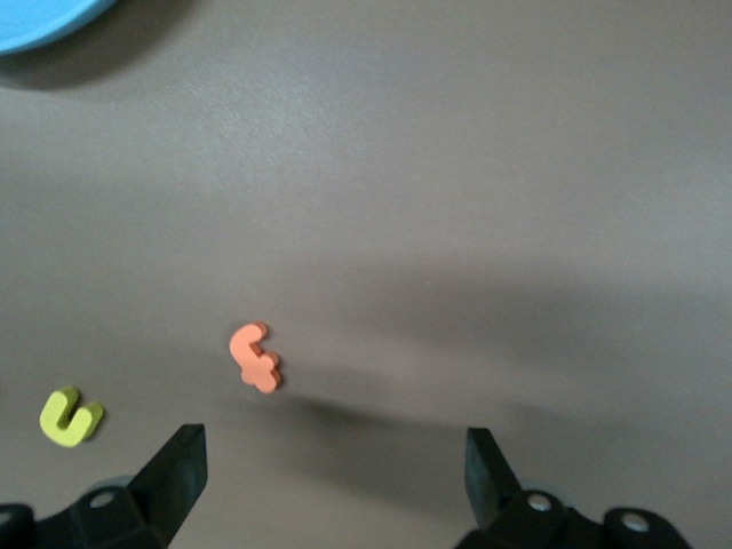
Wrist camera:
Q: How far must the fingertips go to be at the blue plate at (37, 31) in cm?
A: approx 18.6 cm
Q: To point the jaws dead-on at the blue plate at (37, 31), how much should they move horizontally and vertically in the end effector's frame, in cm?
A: left by 11.1 cm; up by 14.9 cm
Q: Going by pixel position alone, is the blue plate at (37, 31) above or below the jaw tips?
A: above
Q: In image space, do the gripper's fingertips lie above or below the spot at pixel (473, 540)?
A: above
